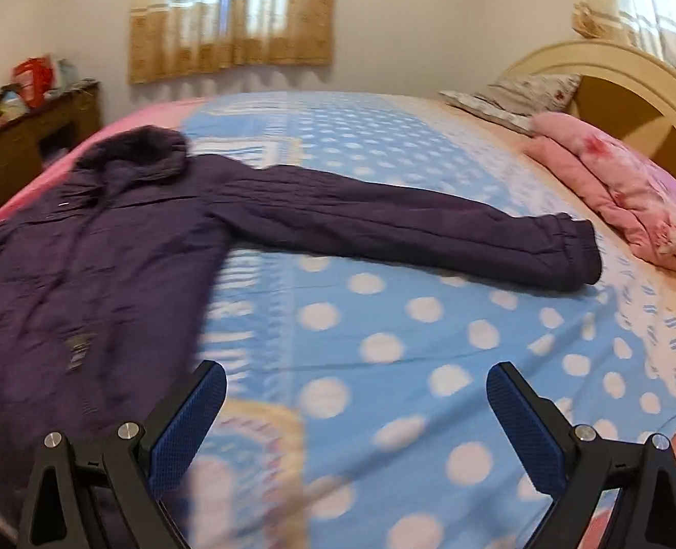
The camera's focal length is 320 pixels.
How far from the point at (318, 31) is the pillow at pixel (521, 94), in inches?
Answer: Straight line: 53.9 in.
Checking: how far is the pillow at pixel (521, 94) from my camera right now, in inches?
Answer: The camera is 41.2 in from the pillow at pixel (521, 94).
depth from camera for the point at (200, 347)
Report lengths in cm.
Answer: It's roughly 22.0 cm from the lens.
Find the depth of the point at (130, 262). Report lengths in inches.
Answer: I'd estimate 10.1 in.
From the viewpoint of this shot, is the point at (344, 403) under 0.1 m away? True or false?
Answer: false
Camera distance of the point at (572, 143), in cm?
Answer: Roughly 54.2 cm from the viewpoint.
